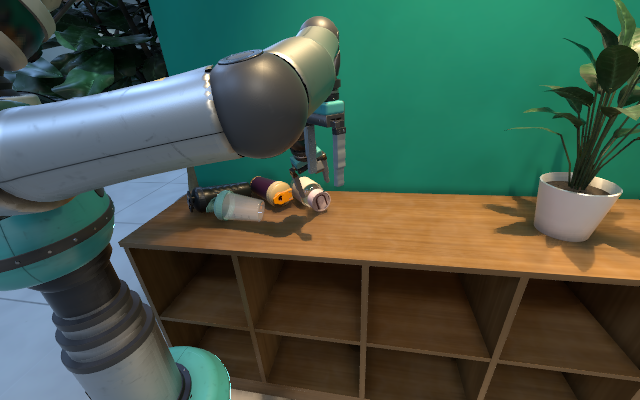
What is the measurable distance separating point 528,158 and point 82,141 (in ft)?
3.588

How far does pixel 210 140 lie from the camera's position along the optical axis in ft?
0.711

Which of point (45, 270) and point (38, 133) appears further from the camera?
point (45, 270)

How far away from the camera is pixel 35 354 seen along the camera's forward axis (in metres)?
1.262

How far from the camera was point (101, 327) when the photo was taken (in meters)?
0.502

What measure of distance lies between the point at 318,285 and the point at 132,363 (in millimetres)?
618

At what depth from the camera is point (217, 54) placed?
90.8 cm

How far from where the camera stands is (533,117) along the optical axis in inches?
32.53

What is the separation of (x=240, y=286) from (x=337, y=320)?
337 millimetres

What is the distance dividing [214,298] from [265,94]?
3.232 feet

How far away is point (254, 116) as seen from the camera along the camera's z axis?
20.3 centimetres

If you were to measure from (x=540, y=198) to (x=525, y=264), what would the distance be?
0.672ft

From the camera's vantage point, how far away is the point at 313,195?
86.8 cm

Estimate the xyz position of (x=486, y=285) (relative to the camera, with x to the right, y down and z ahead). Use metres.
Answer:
(0.490, 0.252, 0.799)

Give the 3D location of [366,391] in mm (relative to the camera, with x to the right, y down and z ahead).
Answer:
(165, 681, 966)

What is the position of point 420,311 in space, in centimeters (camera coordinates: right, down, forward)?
(33.6, 37.3, 90.7)

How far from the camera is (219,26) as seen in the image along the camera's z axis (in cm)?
86.9

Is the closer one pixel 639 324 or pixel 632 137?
pixel 639 324

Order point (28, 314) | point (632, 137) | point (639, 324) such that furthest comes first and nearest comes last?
point (28, 314)
point (632, 137)
point (639, 324)

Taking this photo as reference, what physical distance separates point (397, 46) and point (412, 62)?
0.065 meters

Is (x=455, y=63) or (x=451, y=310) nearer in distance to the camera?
(x=455, y=63)

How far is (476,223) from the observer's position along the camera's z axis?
0.797m

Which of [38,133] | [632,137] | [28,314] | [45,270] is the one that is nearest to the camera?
[38,133]
